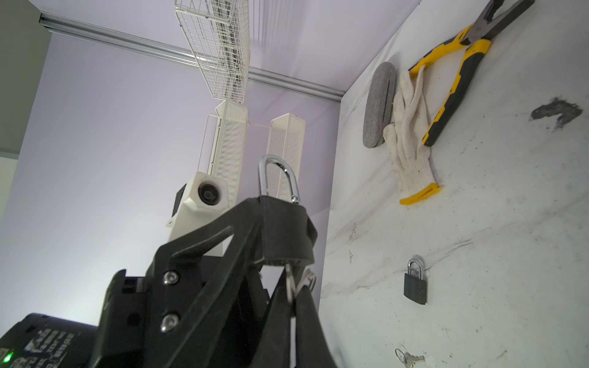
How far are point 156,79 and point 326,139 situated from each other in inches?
23.03

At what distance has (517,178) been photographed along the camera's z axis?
0.641 ft

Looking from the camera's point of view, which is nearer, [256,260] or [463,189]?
[256,260]

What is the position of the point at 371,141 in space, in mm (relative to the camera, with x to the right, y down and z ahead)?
(163, -70, 422)

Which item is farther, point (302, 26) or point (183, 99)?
point (183, 99)

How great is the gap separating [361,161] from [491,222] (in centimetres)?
30.7

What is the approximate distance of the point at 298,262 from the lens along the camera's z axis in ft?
0.311

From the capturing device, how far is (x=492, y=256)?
20.5cm

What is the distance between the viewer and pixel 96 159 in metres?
0.614

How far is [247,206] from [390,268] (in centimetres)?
34.1

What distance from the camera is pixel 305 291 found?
0.086 meters

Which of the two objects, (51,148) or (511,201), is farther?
(51,148)

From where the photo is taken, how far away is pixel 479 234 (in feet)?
0.725

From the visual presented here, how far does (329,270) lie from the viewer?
23.64 inches

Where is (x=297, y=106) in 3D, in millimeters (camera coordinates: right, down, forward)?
(22, -239, 742)

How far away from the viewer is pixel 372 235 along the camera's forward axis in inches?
16.32

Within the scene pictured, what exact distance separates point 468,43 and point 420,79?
2.70 inches

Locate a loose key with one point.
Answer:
(409, 358)
